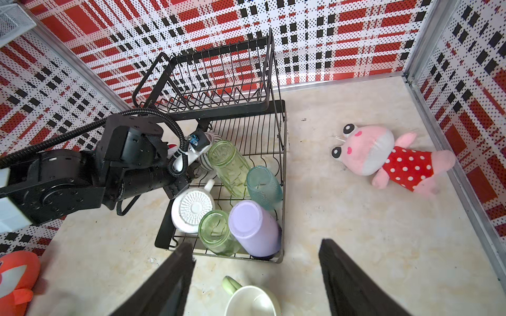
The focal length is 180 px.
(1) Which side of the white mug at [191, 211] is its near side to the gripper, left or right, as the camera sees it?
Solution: right
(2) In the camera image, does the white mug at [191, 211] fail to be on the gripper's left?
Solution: no
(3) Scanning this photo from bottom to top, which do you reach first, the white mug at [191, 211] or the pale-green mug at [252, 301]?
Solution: the pale-green mug
